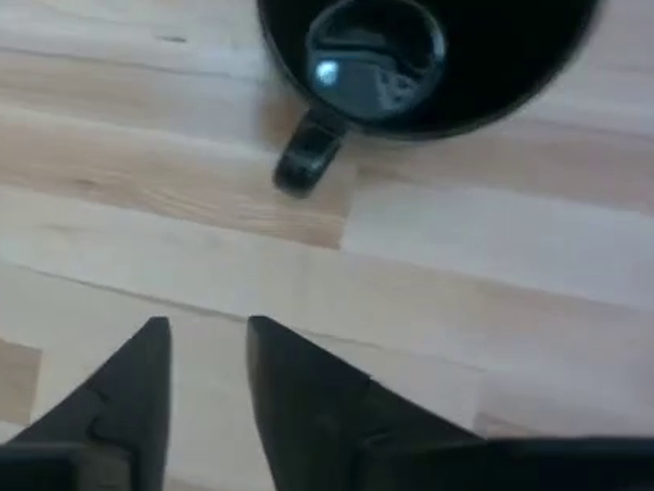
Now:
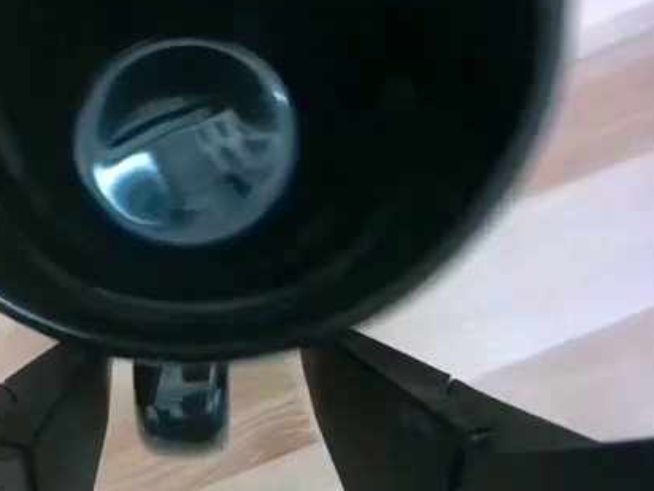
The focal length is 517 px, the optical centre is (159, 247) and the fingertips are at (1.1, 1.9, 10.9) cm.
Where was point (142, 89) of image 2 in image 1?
[360, 20]
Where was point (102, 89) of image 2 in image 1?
[344, 2]
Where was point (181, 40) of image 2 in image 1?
out of view
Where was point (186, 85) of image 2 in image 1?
[389, 27]
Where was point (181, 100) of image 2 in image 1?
[380, 37]
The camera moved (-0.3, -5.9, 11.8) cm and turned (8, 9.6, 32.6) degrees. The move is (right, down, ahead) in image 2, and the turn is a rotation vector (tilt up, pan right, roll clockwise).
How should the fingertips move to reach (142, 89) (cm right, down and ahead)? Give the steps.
Same point in image 1: (360, 20)
Lens distortion: too large to triangulate
Depth ≈ 15.0 cm
Right of the camera = (x − centre x) × depth ÷ focal length = (142 − 159) × 15.0 ÷ 517 = -0.5 cm
Down from the camera = (y − centre y) × depth ÷ focal length = (89 − 247) × 15.0 ÷ 517 = -4.6 cm
Offset = (right, down, depth) − fingertips = (-0.5, -4.6, 15.0) − (1.1, 1.9, 10.9) = (-1.6, -6.5, 4.1) cm
Between the fingers? no
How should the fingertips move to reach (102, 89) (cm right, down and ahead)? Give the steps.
Same point in image 1: (344, 2)
Lens distortion: small, but the point shifts too little to triangulate reliably
Depth ≈ 14.9 cm
Right of the camera = (x − centre x) × depth ÷ focal length = (102 − 159) × 14.9 ÷ 517 = -1.6 cm
Down from the camera = (y − centre y) × depth ÷ focal length = (89 − 247) × 14.9 ÷ 517 = -4.6 cm
Offset = (right, down, depth) − fingertips = (-1.6, -4.6, 14.9) − (1.1, 1.9, 10.9) = (-2.7, -6.5, 4.0) cm
Between the fingers? no
